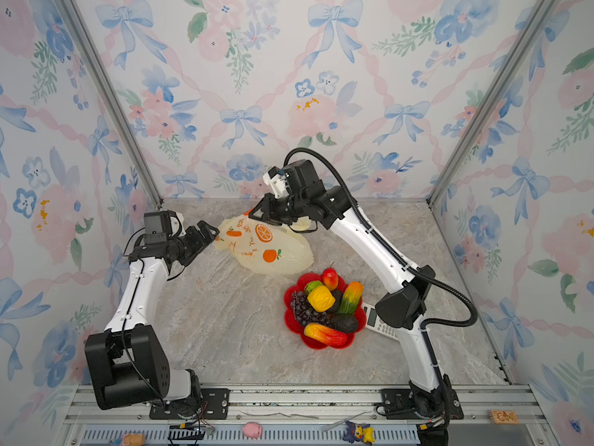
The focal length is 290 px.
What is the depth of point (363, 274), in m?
1.021
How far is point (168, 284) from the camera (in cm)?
98.3
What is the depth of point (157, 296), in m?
0.530
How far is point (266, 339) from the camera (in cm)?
87.2
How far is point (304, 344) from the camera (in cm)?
82.0
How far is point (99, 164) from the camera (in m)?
0.886
